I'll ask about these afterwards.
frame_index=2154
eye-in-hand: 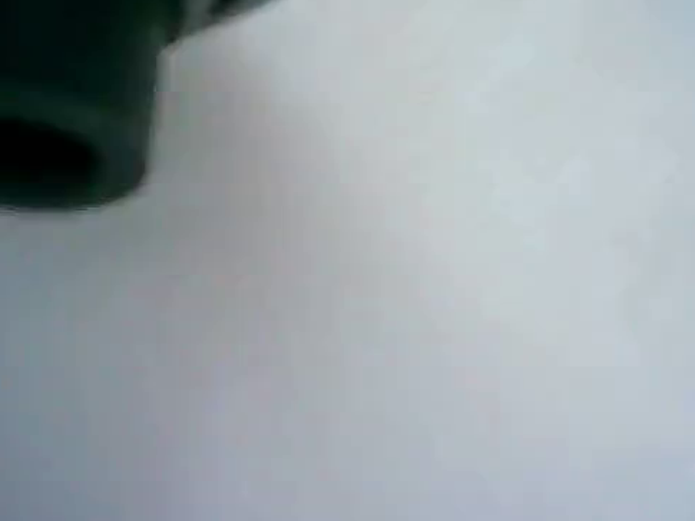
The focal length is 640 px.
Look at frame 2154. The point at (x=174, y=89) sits 12.7 cm from the camera.
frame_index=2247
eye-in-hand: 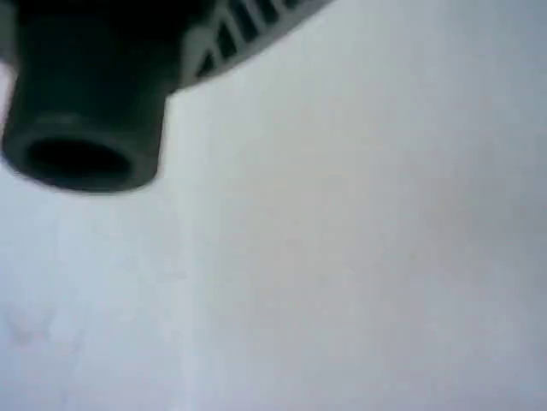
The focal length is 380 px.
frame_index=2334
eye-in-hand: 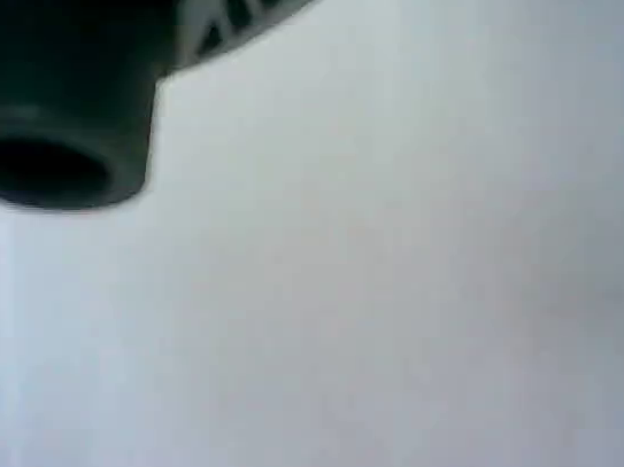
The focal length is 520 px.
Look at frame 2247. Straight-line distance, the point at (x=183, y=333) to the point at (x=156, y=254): 4.8 cm.
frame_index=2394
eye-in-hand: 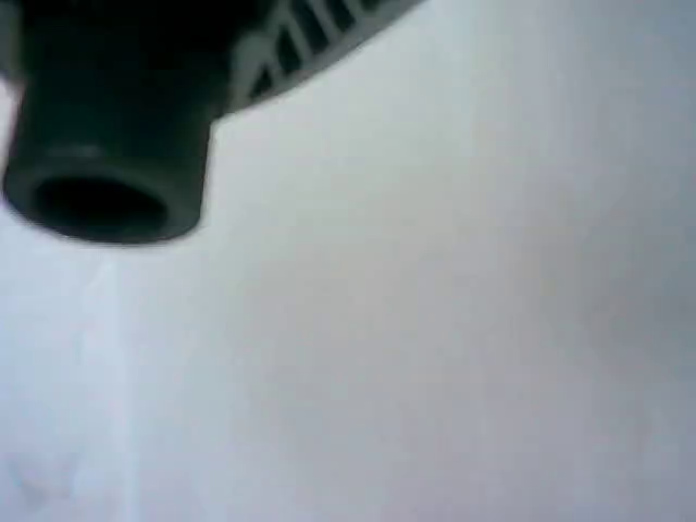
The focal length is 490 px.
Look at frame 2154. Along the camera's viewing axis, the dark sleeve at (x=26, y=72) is 5.5 cm out.
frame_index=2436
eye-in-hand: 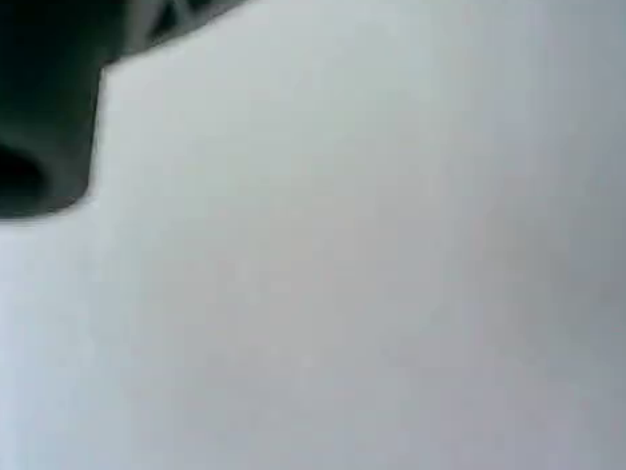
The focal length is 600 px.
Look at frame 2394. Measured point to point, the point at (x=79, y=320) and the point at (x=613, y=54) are 26.1 cm apart.
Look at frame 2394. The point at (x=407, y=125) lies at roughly 21.4 cm from the camera.
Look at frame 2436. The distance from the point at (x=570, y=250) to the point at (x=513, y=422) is 6.4 cm.
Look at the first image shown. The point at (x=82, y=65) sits 5.7 cm from the camera.
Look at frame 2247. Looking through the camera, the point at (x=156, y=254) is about 22.4 cm away.
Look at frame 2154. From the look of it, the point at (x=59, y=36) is 5.6 cm from the camera.
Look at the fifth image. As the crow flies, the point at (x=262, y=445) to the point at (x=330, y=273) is 6.6 cm.
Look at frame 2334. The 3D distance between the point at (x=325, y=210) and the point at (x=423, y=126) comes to 5.3 cm.
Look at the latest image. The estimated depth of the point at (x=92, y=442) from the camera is 21.1 cm.
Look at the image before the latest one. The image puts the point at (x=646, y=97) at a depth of 21.2 cm.
